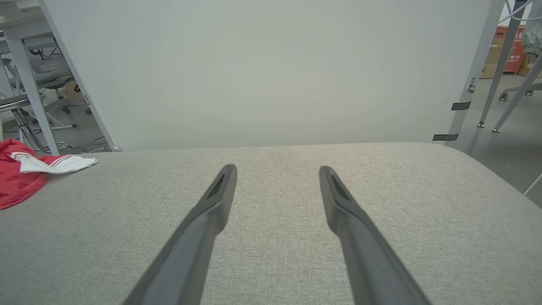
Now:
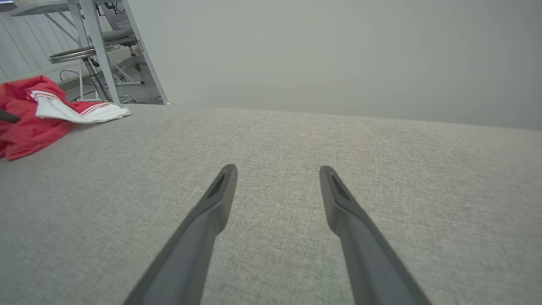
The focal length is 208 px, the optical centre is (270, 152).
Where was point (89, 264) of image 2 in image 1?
[113, 243]
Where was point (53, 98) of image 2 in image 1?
[30, 156]
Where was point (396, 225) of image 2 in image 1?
[262, 197]
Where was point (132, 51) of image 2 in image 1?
[59, 93]
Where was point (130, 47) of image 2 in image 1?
[57, 90]
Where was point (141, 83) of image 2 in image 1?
[73, 126]
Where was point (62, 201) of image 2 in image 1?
[75, 222]
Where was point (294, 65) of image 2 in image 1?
[224, 112]
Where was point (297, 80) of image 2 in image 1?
[227, 122]
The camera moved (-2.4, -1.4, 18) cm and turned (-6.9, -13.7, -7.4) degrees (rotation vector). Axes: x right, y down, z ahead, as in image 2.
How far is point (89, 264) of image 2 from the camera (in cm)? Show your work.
Match in image 1: (113, 243)
Lens distortion: too large to triangulate
Estimated depth ≈ 13.0 cm
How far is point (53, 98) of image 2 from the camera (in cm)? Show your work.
Match in image 1: (30, 156)
Lens distortion: too large to triangulate
Estimated depth ≈ 32.2 cm
